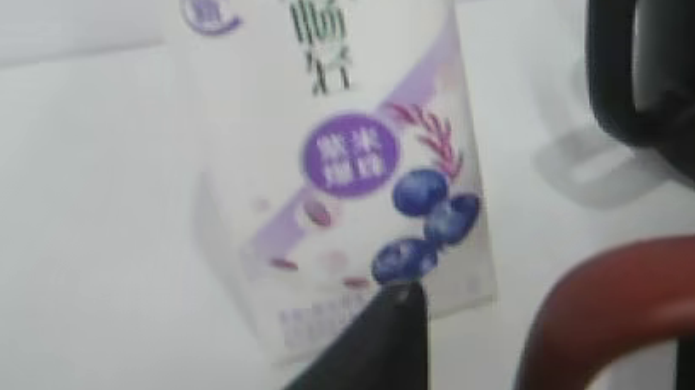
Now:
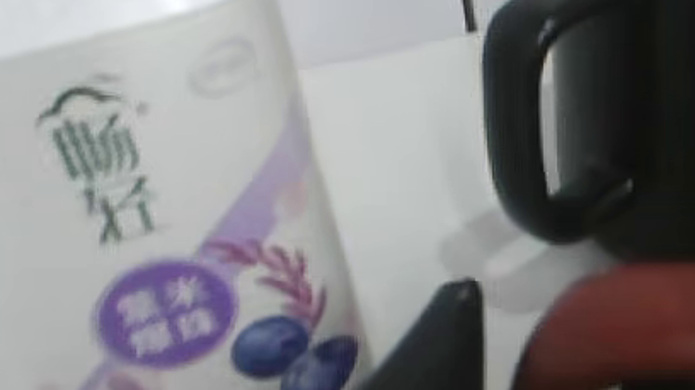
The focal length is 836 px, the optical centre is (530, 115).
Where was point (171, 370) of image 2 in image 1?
[349, 200]
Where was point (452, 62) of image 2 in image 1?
[541, 10]
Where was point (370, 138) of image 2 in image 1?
[469, 72]
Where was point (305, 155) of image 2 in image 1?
[456, 46]
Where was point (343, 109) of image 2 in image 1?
hidden
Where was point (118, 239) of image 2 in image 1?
[324, 92]
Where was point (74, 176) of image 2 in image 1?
[300, 40]
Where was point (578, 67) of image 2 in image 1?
[665, 3]
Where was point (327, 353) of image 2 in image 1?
[459, 205]
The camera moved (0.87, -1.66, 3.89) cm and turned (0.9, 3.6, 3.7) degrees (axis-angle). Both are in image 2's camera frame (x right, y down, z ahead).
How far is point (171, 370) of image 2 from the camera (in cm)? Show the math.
Same point in image 1: (349, 200)
Lens distortion: small
With the camera's turn undone = (349, 200) rotated by (-0.9, -3.6, -3.7) degrees = (299, 228)
Parallax in y = 228 - 370 = -142 px
Pixels from centre = 228 - 115 = 113 px
Depth = (focal length · move down - pixels from centre · move ahead) / parallax = (836 · (-1.66) - 113 · 3.89) / (-142) = (-1387.76 - 439.57) / (-142) = -1827.33 / (-142) = 12.9 cm
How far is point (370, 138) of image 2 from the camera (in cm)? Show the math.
Same point in image 1: (469, 72)
Lens distortion: small
With the camera's turn undone = (469, 72) rotated by (-0.9, -3.6, -3.7) degrees = (414, 91)
Parallax in y = 91 - 138 = -47 px
Pixels from centre = 91 - 115 = -24 px
Depth = (focal length · move down - pixels from centre · move ahead) / parallax = (836 · (-1.66) - (-24) · 3.89) / (-47) = (-1387.76 - (-93.36)) / (-47) = -1294.4 / (-47) = 27.5 cm
